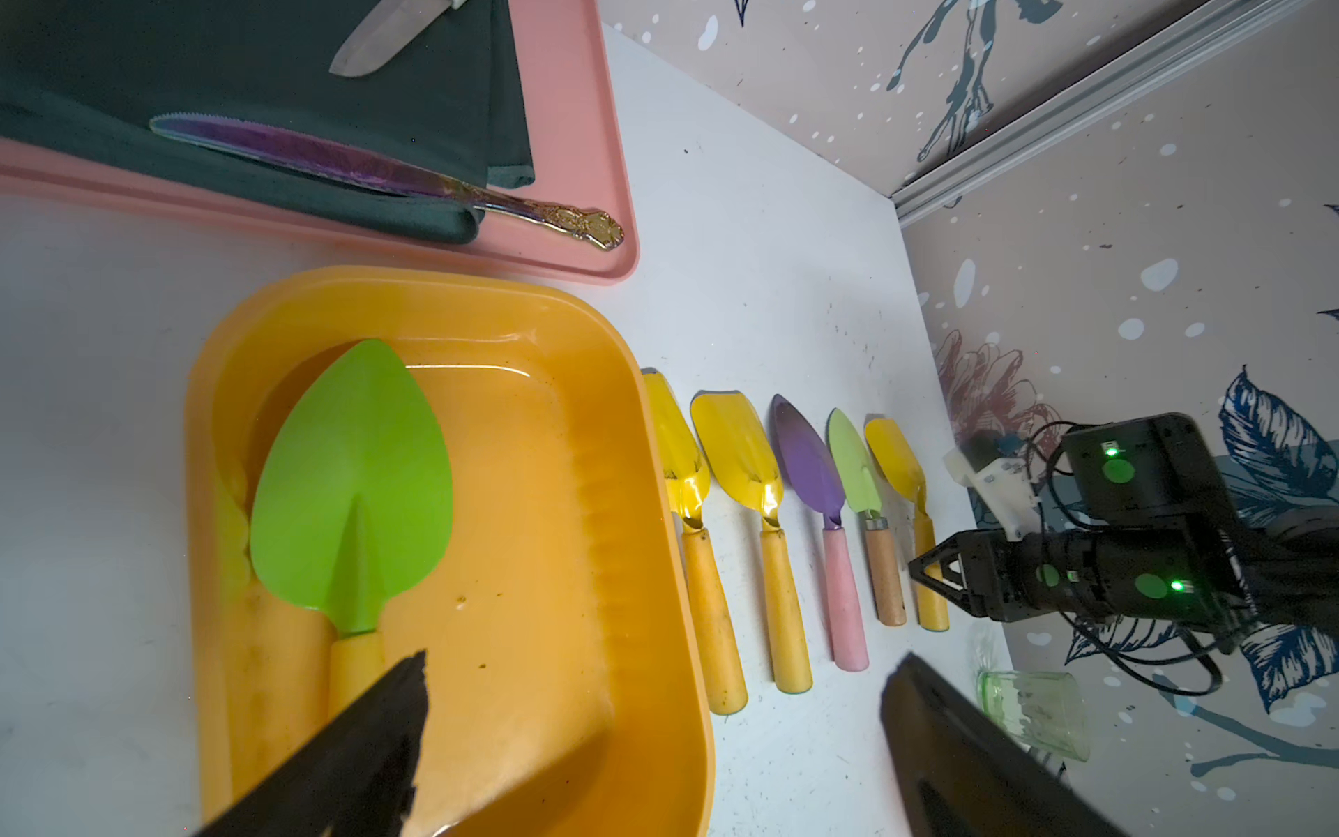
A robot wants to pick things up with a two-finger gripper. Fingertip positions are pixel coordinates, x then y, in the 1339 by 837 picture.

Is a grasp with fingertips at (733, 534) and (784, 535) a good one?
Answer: Yes

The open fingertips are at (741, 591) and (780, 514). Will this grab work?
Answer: Yes

